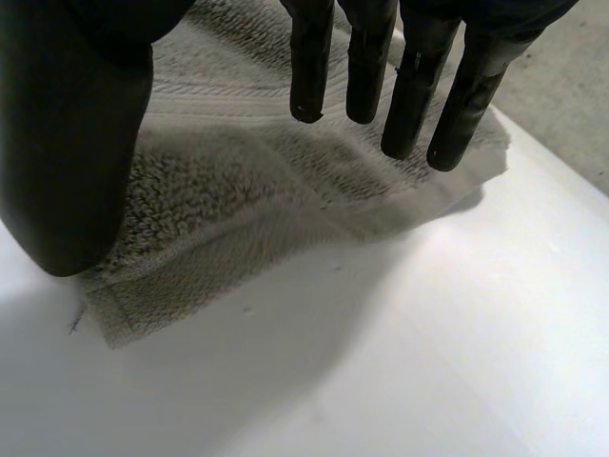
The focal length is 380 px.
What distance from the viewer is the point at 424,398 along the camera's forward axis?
11.9 centimetres

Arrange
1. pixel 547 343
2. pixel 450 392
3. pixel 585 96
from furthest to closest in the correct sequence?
pixel 585 96, pixel 547 343, pixel 450 392

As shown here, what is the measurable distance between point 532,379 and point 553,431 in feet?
0.062

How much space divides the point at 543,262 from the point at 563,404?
10.4 cm

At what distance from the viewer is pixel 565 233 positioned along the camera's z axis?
0.290 m

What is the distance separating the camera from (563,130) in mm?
532

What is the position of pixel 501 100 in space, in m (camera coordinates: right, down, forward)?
(0.307, -0.191, 0.569)

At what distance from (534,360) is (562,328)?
43mm

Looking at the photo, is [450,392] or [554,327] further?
[554,327]

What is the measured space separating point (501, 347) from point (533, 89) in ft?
1.734

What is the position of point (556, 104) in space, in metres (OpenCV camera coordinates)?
(0.364, -0.173, 0.529)

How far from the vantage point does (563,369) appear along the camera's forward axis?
162mm

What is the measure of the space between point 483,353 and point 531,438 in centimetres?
3.0

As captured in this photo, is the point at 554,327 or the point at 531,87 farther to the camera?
the point at 531,87

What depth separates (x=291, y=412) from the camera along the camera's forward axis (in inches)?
3.84

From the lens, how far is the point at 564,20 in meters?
0.500

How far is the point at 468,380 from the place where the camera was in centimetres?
13.1

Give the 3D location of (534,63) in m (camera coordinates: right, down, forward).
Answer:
(0.334, -0.232, 0.532)

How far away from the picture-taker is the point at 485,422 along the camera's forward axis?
0.122 metres

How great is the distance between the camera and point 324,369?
11.0 cm

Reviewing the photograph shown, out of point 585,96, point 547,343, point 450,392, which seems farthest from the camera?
point 585,96

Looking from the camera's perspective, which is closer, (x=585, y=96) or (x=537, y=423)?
(x=537, y=423)
